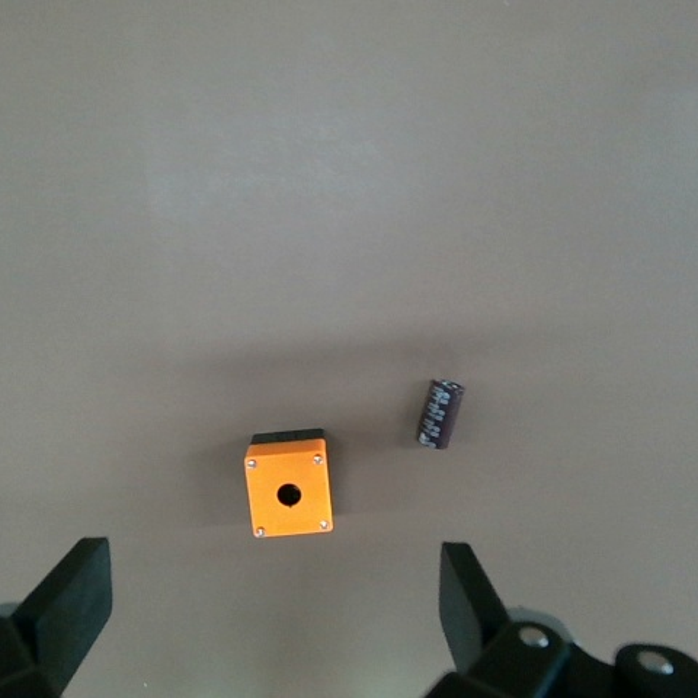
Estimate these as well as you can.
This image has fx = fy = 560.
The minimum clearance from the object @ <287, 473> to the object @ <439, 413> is 8.8 cm.
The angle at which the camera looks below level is 78°.
